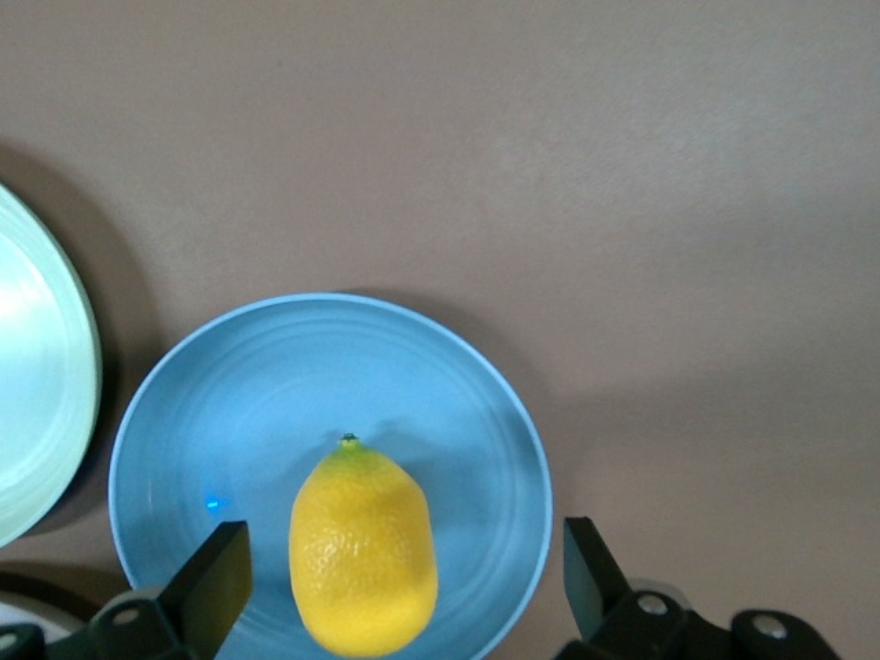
<question>Is the plate at (x=249, y=413) less than 20 cm from the gripper's fingertips?</question>
<answer>Yes</answer>
<question>Is the fingertip distance to the lemon at (x=363, y=552) shorter than 10 cm?</question>
<answer>Yes</answer>
